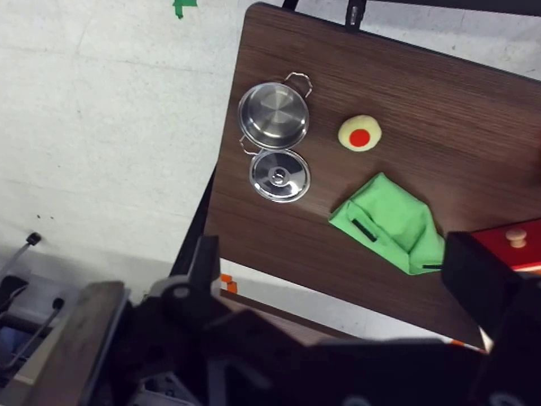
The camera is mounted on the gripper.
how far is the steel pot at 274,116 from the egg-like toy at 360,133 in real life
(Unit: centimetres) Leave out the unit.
13.1

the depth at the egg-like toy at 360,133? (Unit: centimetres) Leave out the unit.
57.3

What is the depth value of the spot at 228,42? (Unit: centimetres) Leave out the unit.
142.7

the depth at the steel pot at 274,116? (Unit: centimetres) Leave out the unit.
61.8

